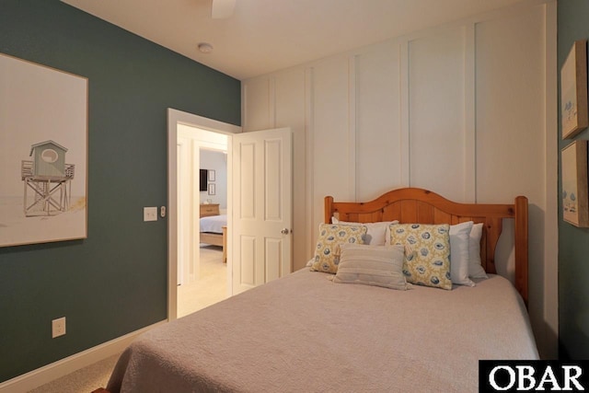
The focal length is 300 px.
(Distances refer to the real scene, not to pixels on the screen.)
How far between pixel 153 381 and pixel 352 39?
2.87 metres

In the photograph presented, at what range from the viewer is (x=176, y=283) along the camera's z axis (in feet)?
9.86

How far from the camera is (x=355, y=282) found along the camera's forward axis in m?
2.07

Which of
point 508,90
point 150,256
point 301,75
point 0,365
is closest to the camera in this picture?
point 0,365

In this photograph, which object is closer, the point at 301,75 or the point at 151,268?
the point at 151,268

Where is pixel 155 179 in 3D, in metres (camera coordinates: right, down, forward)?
(-1.29, -0.16, 2.82)

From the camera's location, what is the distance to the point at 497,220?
228 cm

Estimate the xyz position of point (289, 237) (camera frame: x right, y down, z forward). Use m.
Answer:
(-0.05, 0.44, 3.21)

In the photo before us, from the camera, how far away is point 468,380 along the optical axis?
100 centimetres

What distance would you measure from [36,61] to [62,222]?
1110 mm

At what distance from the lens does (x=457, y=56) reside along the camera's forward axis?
249 centimetres

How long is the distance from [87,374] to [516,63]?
12.9ft

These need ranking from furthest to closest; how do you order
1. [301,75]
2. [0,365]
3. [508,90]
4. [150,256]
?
[301,75], [150,256], [508,90], [0,365]

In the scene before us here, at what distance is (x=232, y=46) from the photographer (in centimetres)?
287

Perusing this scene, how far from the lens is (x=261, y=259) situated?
340cm

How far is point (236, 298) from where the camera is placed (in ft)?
6.02

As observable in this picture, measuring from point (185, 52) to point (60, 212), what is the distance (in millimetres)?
1835

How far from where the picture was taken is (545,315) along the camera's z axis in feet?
7.17

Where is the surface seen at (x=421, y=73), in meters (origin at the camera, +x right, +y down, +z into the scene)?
(1.10, -1.07, 2.64)

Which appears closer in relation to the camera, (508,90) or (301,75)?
(508,90)

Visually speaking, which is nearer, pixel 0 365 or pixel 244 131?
pixel 0 365

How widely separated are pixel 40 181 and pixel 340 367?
7.39 feet

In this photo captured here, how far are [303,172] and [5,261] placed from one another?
247cm
